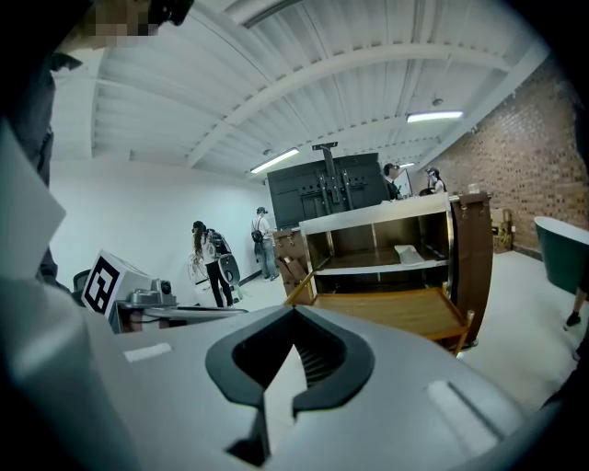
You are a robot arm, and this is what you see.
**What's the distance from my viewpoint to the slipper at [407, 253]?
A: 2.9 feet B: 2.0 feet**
B

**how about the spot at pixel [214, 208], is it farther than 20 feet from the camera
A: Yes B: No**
B

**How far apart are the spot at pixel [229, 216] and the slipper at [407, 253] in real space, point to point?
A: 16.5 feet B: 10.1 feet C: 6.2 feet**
B

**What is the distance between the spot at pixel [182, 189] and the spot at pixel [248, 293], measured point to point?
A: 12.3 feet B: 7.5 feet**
B

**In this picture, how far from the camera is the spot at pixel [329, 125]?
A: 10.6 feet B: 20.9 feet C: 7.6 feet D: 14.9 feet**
C

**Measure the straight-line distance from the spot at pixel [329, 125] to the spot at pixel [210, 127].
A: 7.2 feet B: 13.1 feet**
A

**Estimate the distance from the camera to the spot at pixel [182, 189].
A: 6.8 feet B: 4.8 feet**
A

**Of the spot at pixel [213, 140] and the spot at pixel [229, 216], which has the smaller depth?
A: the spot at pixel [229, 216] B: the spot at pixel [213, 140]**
B

